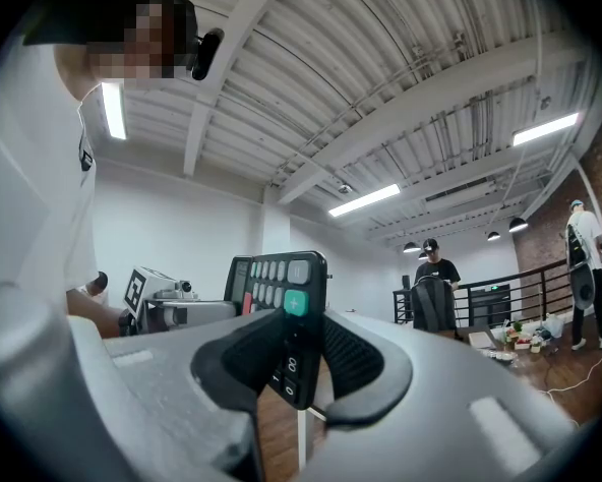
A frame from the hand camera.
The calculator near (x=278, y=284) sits 12 centimeters from the camera.
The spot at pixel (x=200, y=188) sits 211 centimeters from the camera.
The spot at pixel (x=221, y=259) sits 219 centimeters from the camera.
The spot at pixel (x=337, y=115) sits 144 centimeters from the camera.
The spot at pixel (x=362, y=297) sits 407 centimeters from the camera.
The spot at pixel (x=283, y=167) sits 228 centimeters from the camera.
